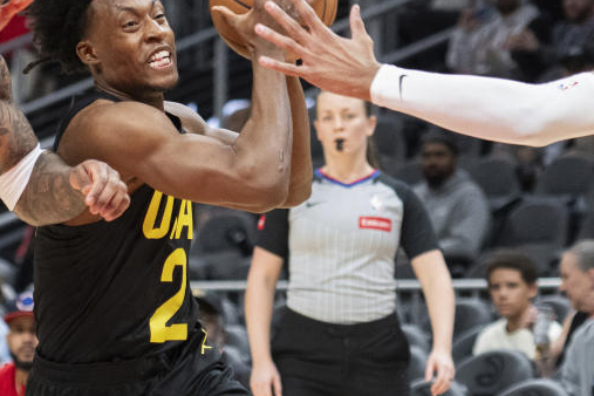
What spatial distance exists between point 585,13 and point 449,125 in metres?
8.02

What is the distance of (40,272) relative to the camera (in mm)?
4431

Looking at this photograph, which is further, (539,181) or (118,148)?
(539,181)

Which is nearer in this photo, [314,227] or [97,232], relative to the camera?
[97,232]

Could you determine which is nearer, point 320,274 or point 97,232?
point 97,232

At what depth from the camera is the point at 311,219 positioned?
702cm

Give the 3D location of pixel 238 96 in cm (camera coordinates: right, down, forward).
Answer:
(-50, -86, 1274)

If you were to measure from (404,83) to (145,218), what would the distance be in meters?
0.97

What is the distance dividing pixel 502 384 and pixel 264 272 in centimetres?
173

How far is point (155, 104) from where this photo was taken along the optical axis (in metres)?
4.57

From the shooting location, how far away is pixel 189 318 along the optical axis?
14.8ft

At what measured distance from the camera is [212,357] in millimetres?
4535

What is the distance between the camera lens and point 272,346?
7.01m

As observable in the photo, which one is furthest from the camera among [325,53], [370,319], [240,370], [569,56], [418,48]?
[418,48]

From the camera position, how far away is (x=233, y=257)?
10.6 m

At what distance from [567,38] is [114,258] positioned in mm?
7529

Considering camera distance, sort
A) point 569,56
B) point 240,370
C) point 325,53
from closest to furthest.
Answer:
point 325,53 < point 240,370 < point 569,56

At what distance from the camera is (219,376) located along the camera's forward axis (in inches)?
176

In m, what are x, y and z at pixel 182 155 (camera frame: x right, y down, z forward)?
(-0.33, -0.12, 4.24)

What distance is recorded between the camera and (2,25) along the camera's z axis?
3572 millimetres

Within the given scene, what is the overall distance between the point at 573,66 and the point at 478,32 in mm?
1825

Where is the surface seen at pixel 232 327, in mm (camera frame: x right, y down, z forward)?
(-397, 798, 9260)

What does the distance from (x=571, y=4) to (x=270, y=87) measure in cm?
765
